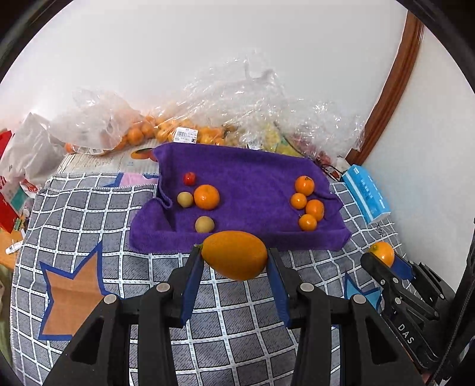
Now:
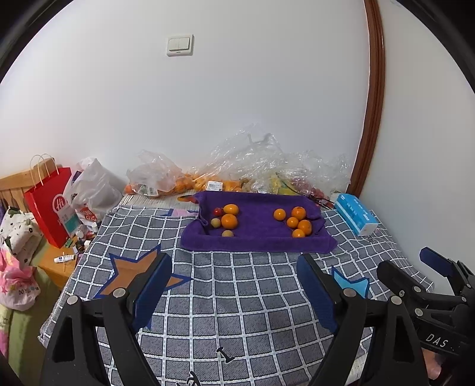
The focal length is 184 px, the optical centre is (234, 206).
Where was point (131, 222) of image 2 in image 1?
[64, 204]
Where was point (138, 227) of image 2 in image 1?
[72, 211]
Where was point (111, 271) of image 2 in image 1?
[45, 296]
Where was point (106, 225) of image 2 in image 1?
[37, 210]
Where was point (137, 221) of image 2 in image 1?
[71, 200]
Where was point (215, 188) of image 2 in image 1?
[186, 138]
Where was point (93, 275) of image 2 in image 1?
[29, 301]
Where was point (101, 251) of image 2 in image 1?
[31, 259]
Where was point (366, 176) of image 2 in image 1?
[373, 146]
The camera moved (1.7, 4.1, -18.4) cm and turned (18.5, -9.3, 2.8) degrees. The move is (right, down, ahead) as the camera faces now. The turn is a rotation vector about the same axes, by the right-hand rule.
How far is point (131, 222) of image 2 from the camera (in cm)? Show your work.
Match in image 1: (64, 204)
Lens distortion: too large to triangulate
Depth by eye ≈ 42.9 cm
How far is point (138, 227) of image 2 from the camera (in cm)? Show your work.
Match in image 1: (72, 211)
Lens distortion: too large to triangulate
Depth by eye ≈ 42.4 cm
